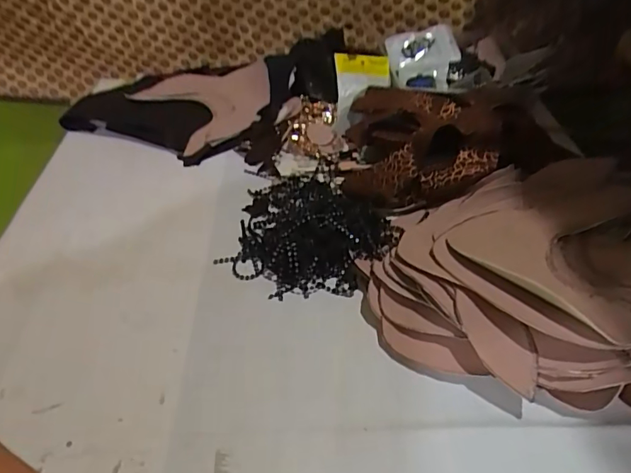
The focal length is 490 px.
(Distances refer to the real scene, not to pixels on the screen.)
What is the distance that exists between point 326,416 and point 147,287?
0.217 meters

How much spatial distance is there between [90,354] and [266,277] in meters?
0.170

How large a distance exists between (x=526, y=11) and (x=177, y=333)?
72.3 centimetres

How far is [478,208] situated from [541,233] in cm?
6.1

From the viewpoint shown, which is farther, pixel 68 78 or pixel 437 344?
pixel 68 78

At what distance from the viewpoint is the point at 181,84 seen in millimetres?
724

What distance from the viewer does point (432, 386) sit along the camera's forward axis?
0.397 meters

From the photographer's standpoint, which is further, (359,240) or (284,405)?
(359,240)

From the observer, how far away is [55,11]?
0.848 meters

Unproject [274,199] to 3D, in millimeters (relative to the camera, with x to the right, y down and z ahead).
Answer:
(-48, -42, 571)

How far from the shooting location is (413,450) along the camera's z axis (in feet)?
1.160

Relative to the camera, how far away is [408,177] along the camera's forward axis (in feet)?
1.724

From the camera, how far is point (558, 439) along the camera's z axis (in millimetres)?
359

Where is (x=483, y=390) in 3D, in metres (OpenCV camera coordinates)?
(0.131, 0.120, 0.388)

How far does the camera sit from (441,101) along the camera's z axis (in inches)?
22.80

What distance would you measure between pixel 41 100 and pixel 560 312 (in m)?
0.984

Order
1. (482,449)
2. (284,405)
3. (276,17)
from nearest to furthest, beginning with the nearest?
(482,449)
(284,405)
(276,17)

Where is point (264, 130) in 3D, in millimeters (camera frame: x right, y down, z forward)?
(-68, -141, 661)

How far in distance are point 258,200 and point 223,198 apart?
0.135 feet

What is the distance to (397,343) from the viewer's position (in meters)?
0.413

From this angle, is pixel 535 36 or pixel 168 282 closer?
pixel 168 282

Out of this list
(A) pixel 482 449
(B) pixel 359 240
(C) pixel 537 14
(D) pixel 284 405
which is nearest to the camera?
(A) pixel 482 449

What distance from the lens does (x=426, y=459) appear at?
348mm
